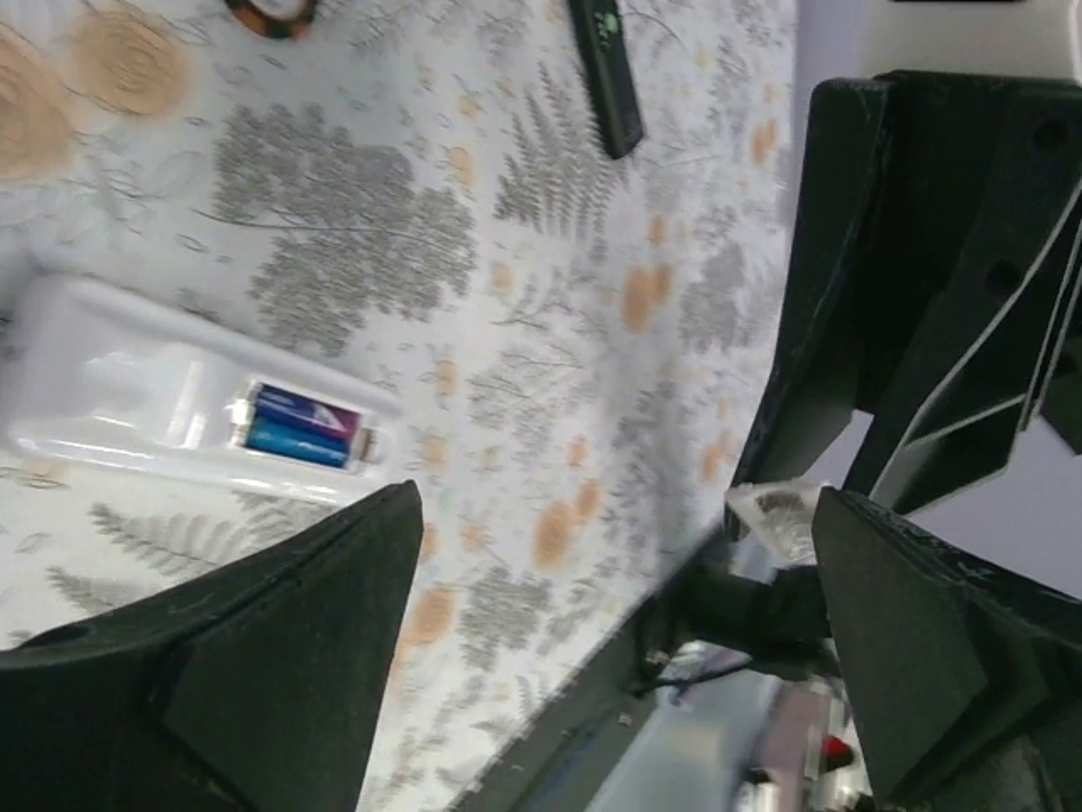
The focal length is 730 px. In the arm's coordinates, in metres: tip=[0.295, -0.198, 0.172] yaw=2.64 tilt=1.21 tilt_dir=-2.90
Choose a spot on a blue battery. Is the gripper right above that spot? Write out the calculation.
Blue battery: at (276, 438)
Going straight down, the gripper lands at: (200, 435)
Offset right in the picture ~ 0.026 m
Offset up in the picture ~ -0.008 m
Picture right, in the arm's axes = (cos(yaw), sin(yaw)) = (cos(2.64), sin(2.64)) = (-0.877, 0.481)
Picture up, in the arm's axes = (-sin(yaw), cos(yaw)) = (-0.481, -0.877)
Move = offset right * picture right + offset up * picture up = 0.026 * (-0.877, 0.481) + (-0.008) * (-0.481, -0.877) = (-0.019, 0.020) m
Target = tip + move = (0.295, -0.198) + (-0.019, 0.020) = (0.276, -0.178) m
Length of the move = sqrt((-0.019)**2 + 0.020**2) = 0.028 m
Lined up (within 0.02 m)? 0.028 >= 0.02, so no
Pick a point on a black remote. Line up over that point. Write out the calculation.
Black remote: at (614, 105)
Going straight down, the gripper lands at: (200, 435)
Offset right in the picture ~ 0.265 m
Offset up in the picture ~ 0.142 m
Picture right, in the arm's axes = (cos(yaw), sin(yaw)) = (cos(2.64), sin(2.64)) = (-0.877, 0.481)
Picture up, in the arm's axes = (-sin(yaw), cos(yaw)) = (-0.481, -0.877)
Move = offset right * picture right + offset up * picture up = 0.265 * (-0.877, 0.481) + 0.142 * (-0.481, -0.877) = (-0.301, 0.003) m
Target = tip + move = (0.295, -0.198) + (-0.301, 0.003) = (-0.006, -0.195) m
Length of the move = sqrt((-0.301)**2 + 0.003**2) = 0.301 m
Already lined up (within 0.02 m)? 0.301 >= 0.02, so no
